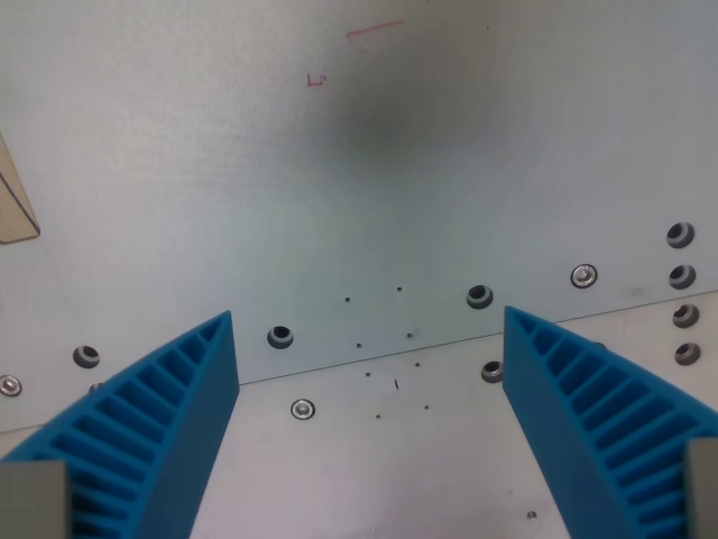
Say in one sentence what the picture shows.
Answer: The picture shows an open gripper with two blue ridged fingers over a pale metal surface dotted with holes and screws.
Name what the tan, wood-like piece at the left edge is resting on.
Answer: The pale grey metal surface.
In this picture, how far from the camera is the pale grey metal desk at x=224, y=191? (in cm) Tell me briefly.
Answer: Close to 32.5 centimeters.
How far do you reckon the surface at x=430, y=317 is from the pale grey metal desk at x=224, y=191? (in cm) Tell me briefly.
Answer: ~12.3 centimeters
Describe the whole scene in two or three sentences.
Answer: A pale grey metal surface with round holes, a few screws and a seam running across it fills the view. Two blue ridged gripper fingers reach in from the lower left and lower right, with nothing between them. There are small red marks near the top and part of a tan, wood-like piece at the left edge.
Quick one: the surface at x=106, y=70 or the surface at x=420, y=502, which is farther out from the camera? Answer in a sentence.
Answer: The surface at x=420, y=502 lies farther out.
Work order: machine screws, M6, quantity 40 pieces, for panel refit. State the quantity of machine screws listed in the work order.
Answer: The work order lists 40 pieces.
